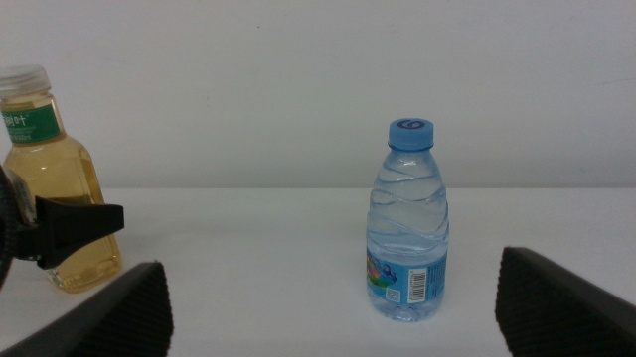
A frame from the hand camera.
Prompt: my fingertips and the bottle at (407, 217): how far apart, in cm?
Response: 22.3

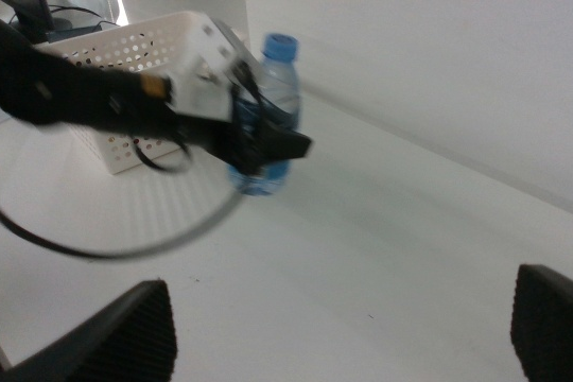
Prompt: my fingertips and the bottle: how far apart, in cm?
Response: 33.9

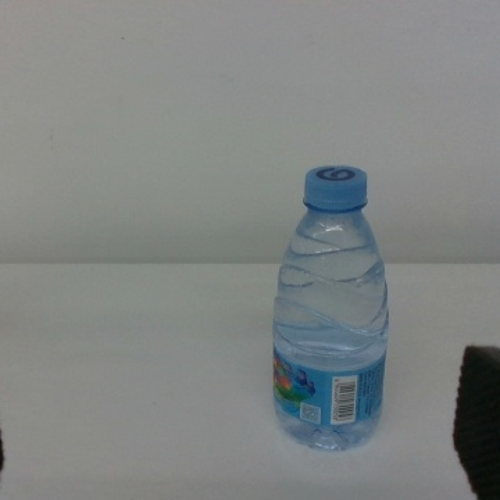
Prompt: my fingertips and the bottle at (331, 304): how far apart, in cm?
Response: 22.4

